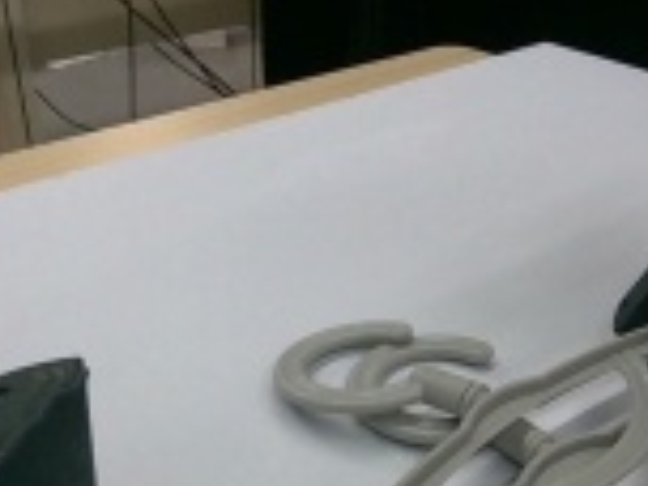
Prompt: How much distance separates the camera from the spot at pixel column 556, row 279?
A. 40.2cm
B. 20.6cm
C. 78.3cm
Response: A. 40.2cm

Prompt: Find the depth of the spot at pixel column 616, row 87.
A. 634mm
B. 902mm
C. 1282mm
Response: A. 634mm

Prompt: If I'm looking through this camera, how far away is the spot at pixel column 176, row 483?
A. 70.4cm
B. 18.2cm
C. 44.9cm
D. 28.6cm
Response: D. 28.6cm

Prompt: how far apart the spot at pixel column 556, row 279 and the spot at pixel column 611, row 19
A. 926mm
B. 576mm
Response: A. 926mm

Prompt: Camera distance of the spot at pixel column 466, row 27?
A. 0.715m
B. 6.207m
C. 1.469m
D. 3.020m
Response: C. 1.469m

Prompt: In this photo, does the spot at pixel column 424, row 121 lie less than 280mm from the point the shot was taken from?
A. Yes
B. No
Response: B. No

